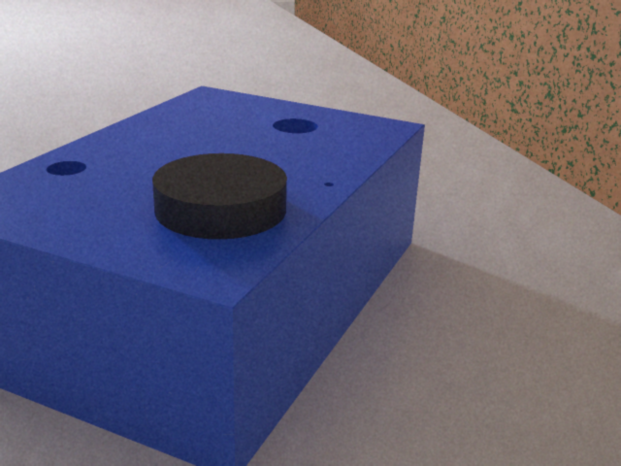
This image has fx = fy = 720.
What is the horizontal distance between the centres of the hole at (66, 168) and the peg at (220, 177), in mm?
81
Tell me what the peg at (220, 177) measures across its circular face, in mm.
52
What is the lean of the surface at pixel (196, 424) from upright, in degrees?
0
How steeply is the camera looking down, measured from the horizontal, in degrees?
27
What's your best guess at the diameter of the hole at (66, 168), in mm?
17
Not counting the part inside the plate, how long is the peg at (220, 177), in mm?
14
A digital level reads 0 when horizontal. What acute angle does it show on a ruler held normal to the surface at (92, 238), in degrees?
90
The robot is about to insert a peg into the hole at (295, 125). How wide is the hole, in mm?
24
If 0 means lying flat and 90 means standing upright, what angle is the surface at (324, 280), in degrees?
90
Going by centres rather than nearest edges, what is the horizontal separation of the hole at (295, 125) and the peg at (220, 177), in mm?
109
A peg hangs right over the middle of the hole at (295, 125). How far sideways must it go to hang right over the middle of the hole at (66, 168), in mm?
121
